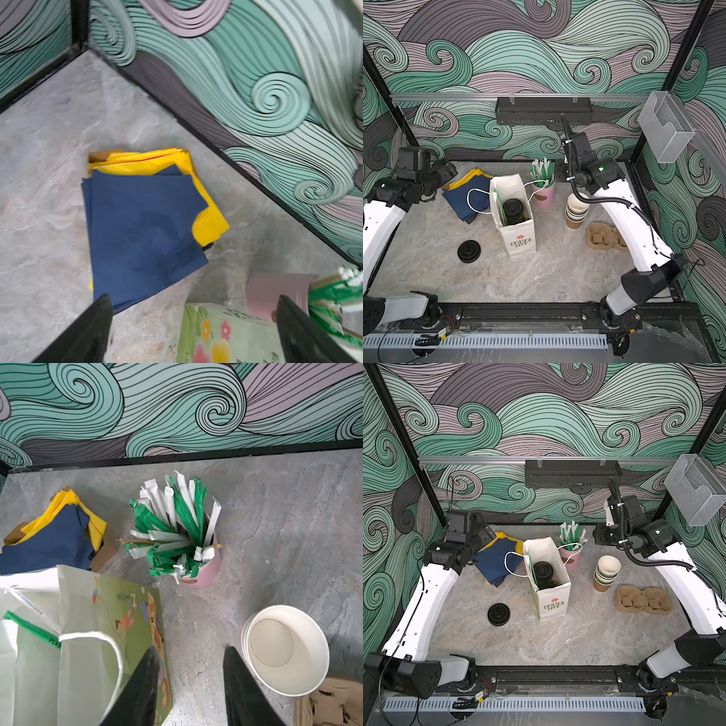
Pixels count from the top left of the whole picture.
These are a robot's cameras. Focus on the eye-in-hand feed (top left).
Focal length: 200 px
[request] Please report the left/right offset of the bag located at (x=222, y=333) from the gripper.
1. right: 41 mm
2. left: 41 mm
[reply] 1
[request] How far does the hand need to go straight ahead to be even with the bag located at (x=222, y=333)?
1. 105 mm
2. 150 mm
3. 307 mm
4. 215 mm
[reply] 1
